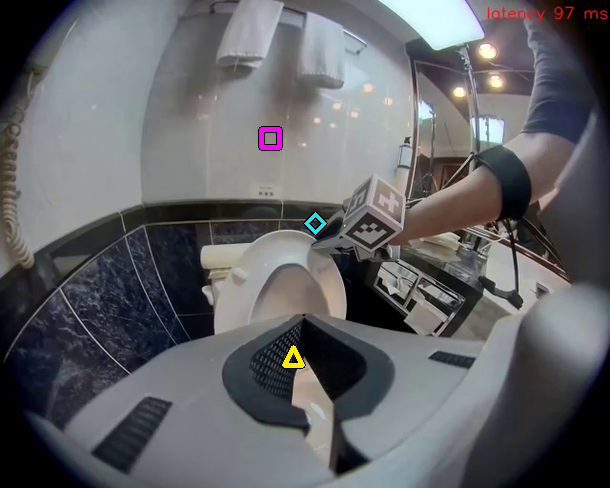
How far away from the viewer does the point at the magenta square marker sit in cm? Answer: around 38.4cm
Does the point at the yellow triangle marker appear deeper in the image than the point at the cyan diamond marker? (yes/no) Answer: no
